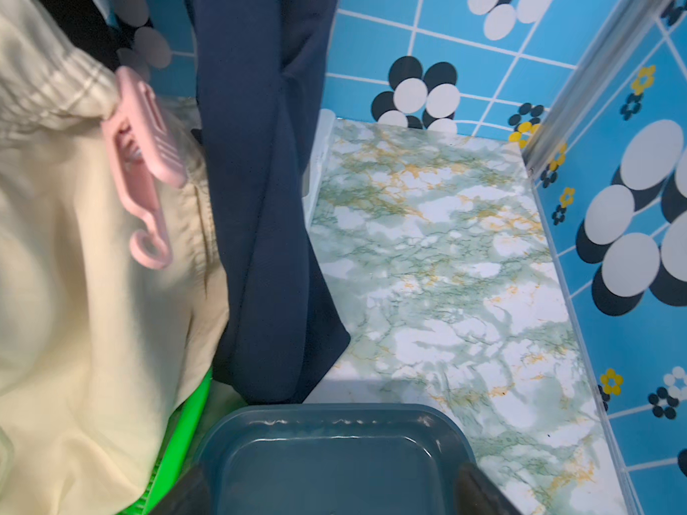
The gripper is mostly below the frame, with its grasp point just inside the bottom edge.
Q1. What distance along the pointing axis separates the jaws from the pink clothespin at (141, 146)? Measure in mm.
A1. Around 67 millimeters

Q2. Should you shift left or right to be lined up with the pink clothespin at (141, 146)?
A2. Left

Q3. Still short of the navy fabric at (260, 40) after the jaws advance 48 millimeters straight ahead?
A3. Yep

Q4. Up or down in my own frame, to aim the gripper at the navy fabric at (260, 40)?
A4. Up

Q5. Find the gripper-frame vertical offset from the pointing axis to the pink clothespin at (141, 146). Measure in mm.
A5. Up 78 millimeters

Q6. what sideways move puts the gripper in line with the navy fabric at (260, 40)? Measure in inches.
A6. Left 0.9 inches

